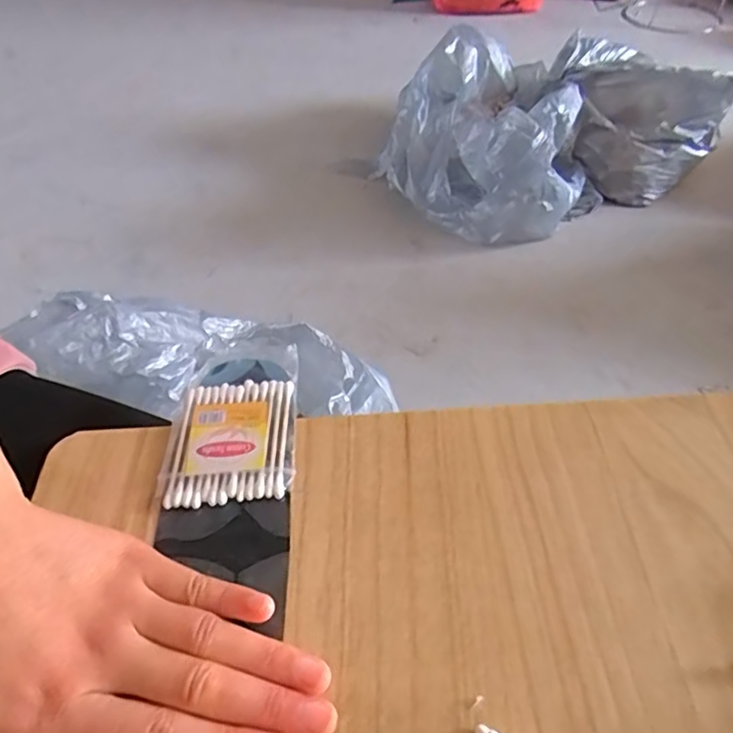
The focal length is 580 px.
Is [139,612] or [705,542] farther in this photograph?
[705,542]

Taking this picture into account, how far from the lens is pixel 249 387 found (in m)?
0.32

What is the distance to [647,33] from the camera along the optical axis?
6.638 feet

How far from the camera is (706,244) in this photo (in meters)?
1.23

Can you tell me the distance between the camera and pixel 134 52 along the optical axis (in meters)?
2.03

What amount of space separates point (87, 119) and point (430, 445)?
6.258 ft

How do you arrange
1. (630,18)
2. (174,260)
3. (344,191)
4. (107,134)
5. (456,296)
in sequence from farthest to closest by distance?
(630,18) → (107,134) → (344,191) → (174,260) → (456,296)

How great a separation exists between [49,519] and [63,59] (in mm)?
2099

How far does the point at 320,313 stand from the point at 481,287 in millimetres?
315

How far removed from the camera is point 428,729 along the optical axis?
0.21m

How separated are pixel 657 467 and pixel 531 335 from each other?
2.558 feet

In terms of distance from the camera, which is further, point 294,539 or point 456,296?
point 456,296

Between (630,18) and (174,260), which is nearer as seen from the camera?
(174,260)

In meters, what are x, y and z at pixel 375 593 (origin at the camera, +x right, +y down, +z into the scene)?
(0.004, 0.098, 0.249)

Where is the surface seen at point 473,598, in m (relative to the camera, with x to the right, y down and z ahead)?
(0.046, 0.099, 0.246)

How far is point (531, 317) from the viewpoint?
3.524ft

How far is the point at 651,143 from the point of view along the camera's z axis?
1.24 meters

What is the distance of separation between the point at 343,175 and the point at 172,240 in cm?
49.1

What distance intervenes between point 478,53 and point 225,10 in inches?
55.77

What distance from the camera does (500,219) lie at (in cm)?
118.8

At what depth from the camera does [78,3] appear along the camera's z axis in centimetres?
200.8

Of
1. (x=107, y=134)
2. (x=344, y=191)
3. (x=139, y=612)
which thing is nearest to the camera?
(x=139, y=612)

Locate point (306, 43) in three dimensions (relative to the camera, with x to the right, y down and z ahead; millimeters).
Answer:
(-233, -1257, 2240)
